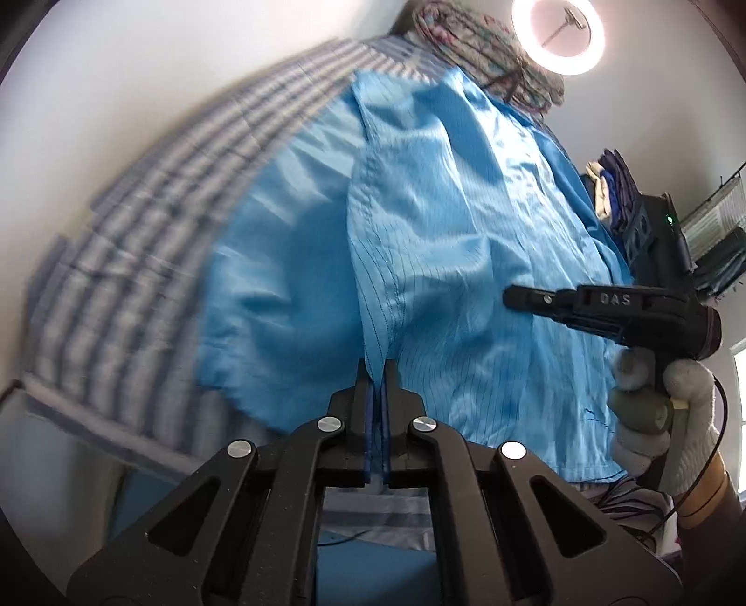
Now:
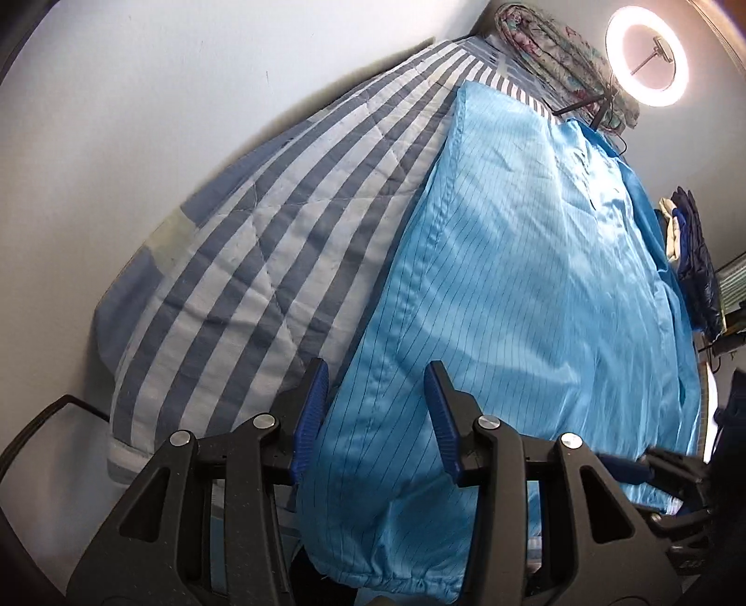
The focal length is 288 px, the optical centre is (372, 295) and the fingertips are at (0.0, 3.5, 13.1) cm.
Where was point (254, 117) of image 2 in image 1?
[145, 126]
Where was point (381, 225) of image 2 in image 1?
[227, 194]
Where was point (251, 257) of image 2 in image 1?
[126, 228]
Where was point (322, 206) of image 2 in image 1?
[186, 187]
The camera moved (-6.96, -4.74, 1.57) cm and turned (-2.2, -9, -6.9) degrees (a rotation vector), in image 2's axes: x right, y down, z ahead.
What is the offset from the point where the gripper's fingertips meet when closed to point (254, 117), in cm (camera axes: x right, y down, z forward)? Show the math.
Same point in image 1: (145, 126)
Lens distortion: too large to triangulate
Depth by eye ~ 15.9 cm
Right of the camera ~ -8.2 cm
Down from the camera ~ -12.3 cm
Offset = (right, down, depth) - fingertips = (-8.2, -12.3, 15.9) - (0.0, 3.5, 13.1) = (-8.2, -15.8, 2.8) cm
Between the fingers? no
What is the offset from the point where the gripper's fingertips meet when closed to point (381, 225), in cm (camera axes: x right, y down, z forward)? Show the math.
Same point in image 1: (227, 194)
Lens distortion: too large to triangulate
Depth by eye ~ 17.6 cm
Right of the camera = (x - centre x) * depth / focal length = (381 - 372) * 17.6 / 288 = 0.6 cm
Down from the camera = (y - centre y) * depth / focal length = (225 - 295) * 17.6 / 288 = -4.3 cm
Offset = (right, down, depth) - fingertips = (0.6, -4.3, 17.6) - (0.0, 3.5, 13.1) = (0.6, -7.8, 4.5) cm
Between the fingers? no
